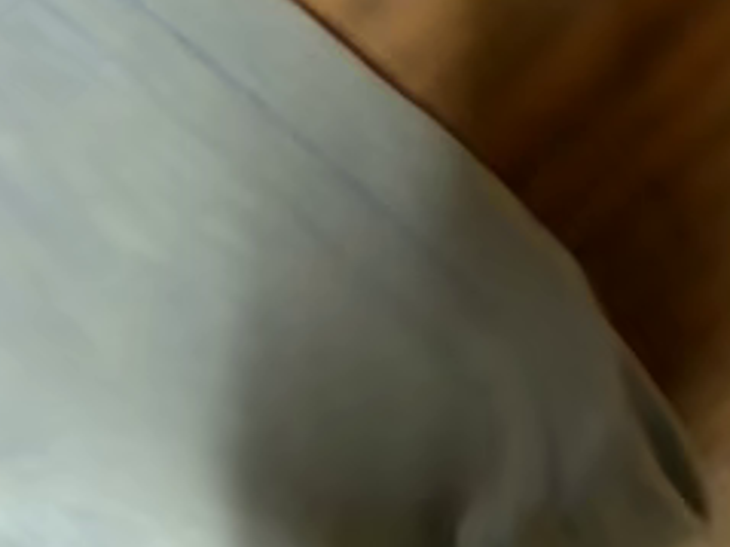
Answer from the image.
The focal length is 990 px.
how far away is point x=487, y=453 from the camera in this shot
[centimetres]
10.0 cm.
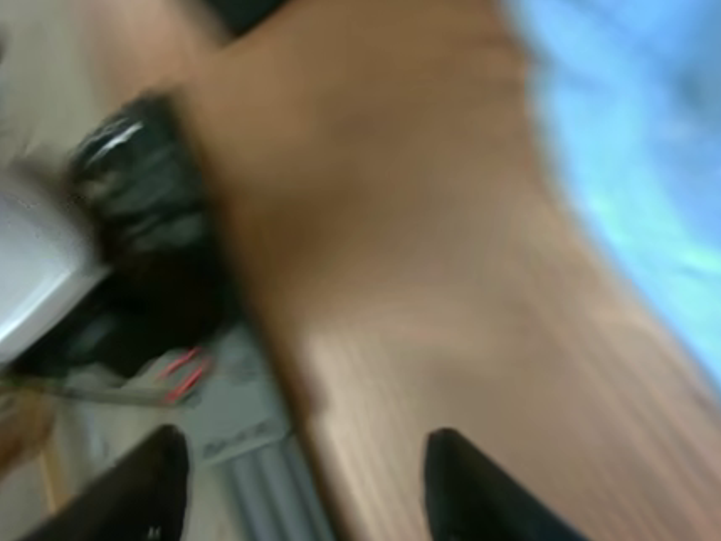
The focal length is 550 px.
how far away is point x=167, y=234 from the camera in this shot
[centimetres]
31.0 cm.
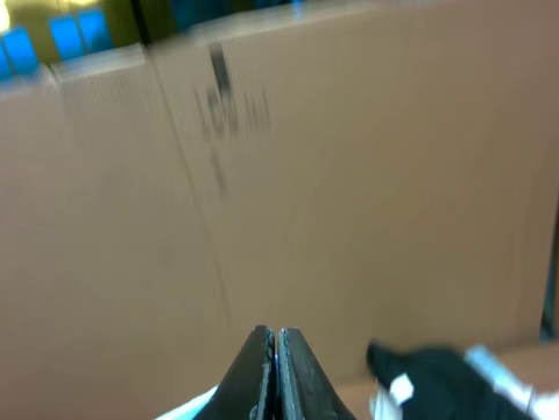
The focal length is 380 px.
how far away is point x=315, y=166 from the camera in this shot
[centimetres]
63.9 cm.
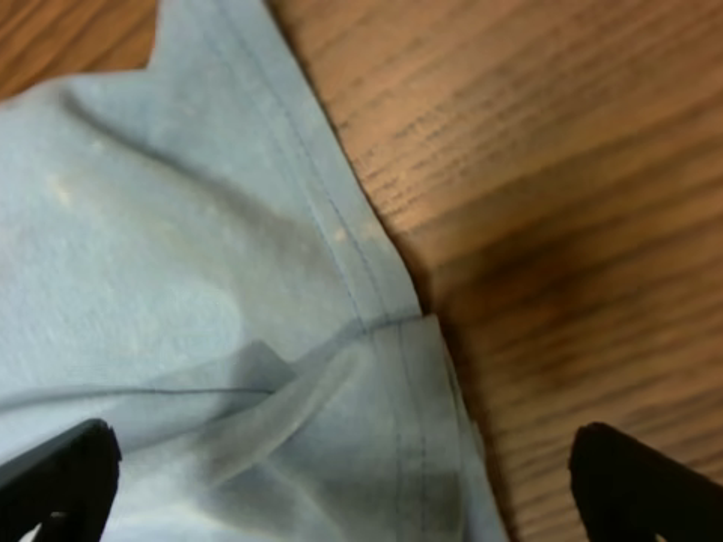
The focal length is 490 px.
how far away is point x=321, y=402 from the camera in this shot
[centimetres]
14.3 cm.
